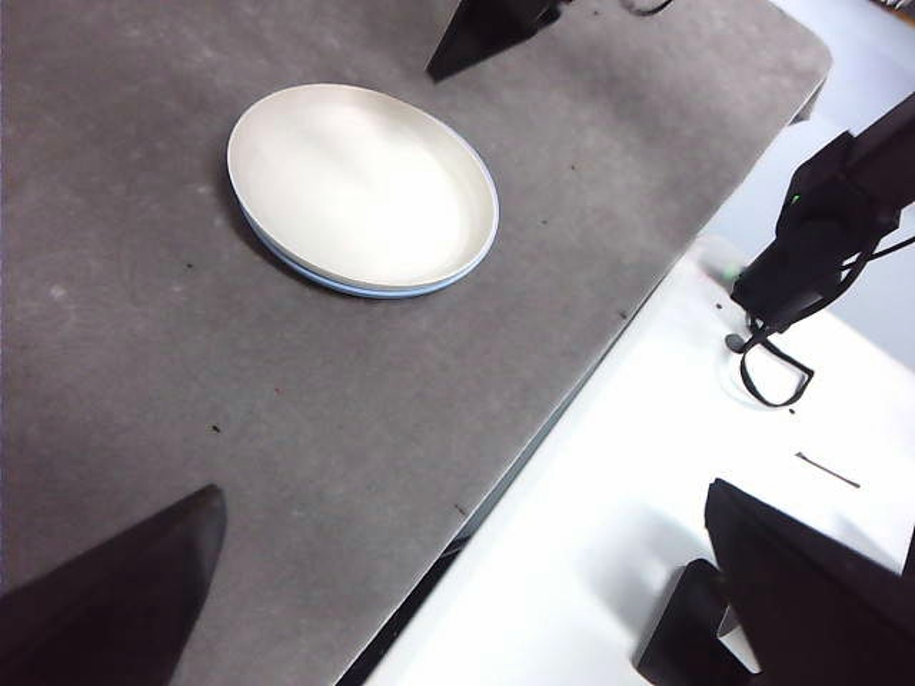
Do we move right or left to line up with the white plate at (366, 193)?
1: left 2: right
1: left
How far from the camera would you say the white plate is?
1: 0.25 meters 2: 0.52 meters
2: 0.52 meters
